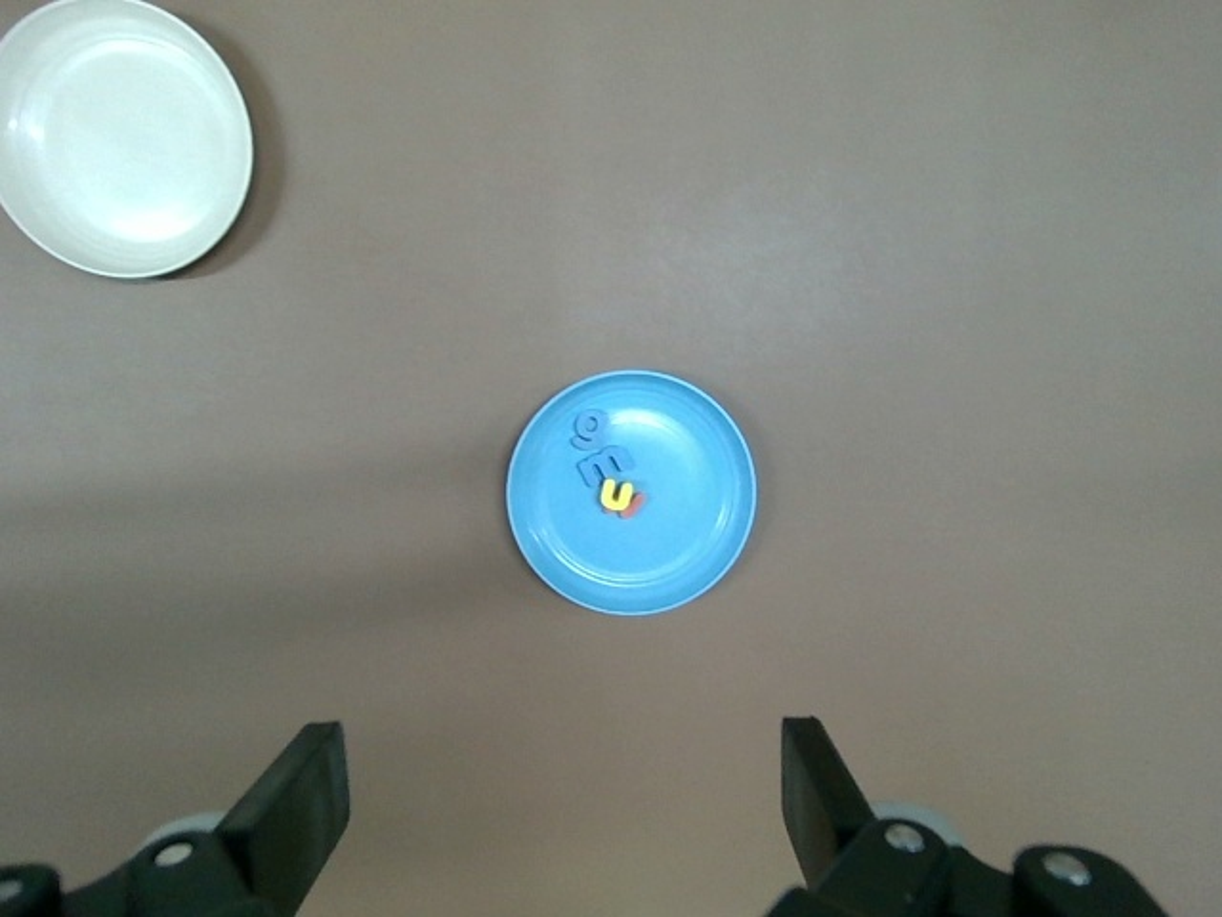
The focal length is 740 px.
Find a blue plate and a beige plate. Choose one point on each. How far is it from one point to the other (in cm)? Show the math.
Blue plate: pixel (663, 558), depth ≈ 61.2 cm
Beige plate: pixel (77, 213), depth ≈ 56.5 cm
Gap in the image plane ≈ 53.1 cm
Depth gap = 61.2 − 56.5 = 4.7 cm
Distance = √(gap in the image plane² + depth gap²) = √(53.1² + 4.7²) = 53.3 cm
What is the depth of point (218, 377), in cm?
59.3
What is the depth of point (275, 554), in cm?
61.4
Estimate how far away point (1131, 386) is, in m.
0.602
